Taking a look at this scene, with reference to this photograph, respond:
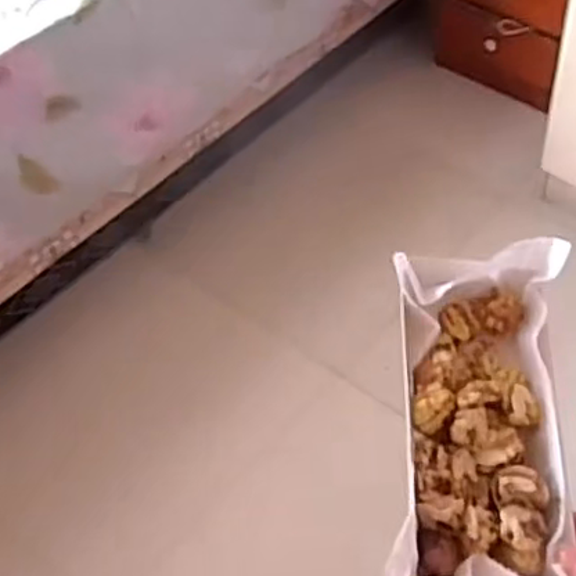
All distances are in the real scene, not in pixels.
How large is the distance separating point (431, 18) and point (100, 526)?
4.142 ft

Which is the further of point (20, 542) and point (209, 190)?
point (209, 190)

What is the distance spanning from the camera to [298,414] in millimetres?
1328

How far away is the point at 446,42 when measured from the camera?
185.5cm

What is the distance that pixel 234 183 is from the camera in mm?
1830

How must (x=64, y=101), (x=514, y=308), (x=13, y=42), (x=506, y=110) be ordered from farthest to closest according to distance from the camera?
(x=506, y=110) → (x=64, y=101) → (x=13, y=42) → (x=514, y=308)

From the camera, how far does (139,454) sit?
1.433m

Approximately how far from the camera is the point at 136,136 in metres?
1.548

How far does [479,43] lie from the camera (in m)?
1.812

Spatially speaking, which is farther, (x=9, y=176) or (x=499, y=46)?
(x=499, y=46)

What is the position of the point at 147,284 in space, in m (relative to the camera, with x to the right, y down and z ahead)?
(-0.267, -0.006, 1.663)

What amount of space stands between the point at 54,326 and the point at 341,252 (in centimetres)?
56.7

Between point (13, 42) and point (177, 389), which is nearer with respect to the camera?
point (13, 42)

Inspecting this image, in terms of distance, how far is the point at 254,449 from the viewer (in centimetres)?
134.4

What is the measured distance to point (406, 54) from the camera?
6.326ft

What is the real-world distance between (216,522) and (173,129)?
2.388 feet

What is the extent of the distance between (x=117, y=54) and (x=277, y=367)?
0.567m

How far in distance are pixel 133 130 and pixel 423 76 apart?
2.332 feet

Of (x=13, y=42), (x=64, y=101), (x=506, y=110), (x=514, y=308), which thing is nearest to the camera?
(x=514, y=308)

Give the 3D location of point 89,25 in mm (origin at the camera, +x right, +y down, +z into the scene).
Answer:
(-293, -393, 1309)

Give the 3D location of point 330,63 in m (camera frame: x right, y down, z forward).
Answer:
(0.102, -0.522, 1.957)

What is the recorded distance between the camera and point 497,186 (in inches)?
66.38

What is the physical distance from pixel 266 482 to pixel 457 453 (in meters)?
0.915
